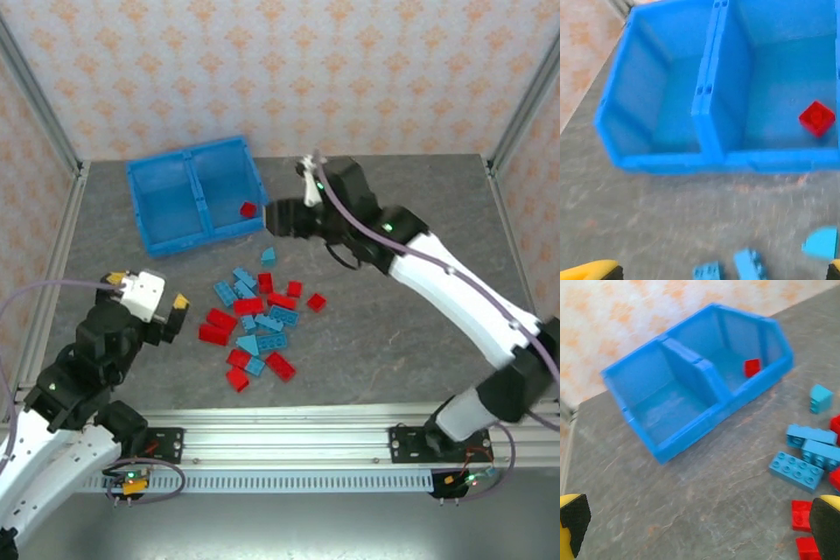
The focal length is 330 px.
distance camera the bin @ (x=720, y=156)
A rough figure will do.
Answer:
39 cm.
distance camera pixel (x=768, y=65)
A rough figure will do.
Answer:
50 cm.
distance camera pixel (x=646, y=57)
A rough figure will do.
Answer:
52 cm.
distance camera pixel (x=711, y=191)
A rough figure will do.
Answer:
44 cm.
